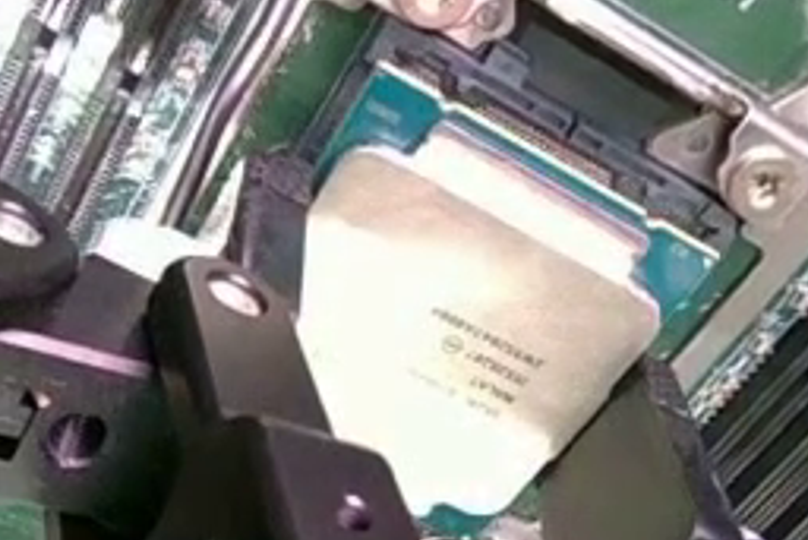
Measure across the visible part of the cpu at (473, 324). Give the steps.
Actual span ≈ 4.1 cm
Edge pixels: (307, 221), (599, 403)
Span in pixels = sqrt((599 - 307)^2 + (403 - 221)^2) = 344 px
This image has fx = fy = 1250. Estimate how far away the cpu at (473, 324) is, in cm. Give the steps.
Distance from the camera = focal length * actual span / span in pixels = 1250 * 4.1 / 344 = 14.9 cm
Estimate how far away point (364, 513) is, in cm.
8.6
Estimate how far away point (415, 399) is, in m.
0.149
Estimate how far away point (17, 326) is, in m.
0.102
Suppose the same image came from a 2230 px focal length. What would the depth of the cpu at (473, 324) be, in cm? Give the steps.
Distance from the camera = focal length * actual span / span in pixels = 2230 * 4.1 / 344 = 26.6 cm
